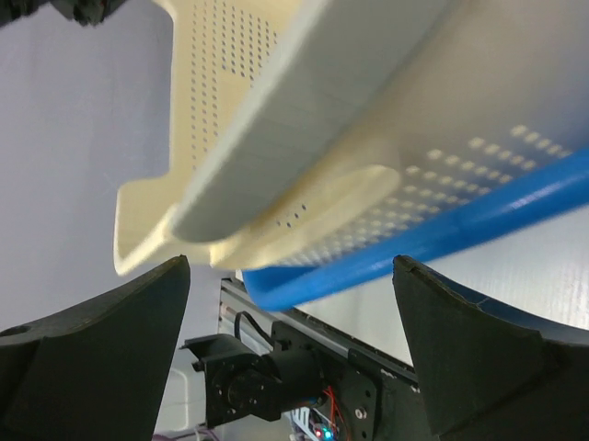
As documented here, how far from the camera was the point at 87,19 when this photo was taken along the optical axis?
12.42 inches

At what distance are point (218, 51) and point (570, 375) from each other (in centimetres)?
38.2

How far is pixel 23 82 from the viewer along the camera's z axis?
0.493 m

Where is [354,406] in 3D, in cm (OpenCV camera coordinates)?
(6.0, 18.3, 35.3)

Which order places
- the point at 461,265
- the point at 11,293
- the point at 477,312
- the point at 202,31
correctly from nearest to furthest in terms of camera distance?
the point at 477,312, the point at 461,265, the point at 202,31, the point at 11,293

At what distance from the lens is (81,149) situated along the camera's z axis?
1.769ft

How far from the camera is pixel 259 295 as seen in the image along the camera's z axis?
1.004 feet

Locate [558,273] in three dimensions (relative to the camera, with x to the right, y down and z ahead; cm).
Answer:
(16.4, 3.2, 22.0)

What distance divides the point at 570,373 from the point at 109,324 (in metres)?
0.091

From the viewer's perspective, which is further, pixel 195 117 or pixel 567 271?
pixel 195 117

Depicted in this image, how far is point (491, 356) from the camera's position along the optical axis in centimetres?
7.6

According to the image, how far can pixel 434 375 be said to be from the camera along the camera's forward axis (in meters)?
0.106

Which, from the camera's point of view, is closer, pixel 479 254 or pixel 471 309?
pixel 471 309

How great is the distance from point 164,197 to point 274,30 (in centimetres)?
25.3

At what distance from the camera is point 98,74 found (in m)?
0.545

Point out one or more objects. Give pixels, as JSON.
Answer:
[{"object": "cream container", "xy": [304, 101]}]

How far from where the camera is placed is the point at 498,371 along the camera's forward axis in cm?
7.3

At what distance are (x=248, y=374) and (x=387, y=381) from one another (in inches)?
5.09
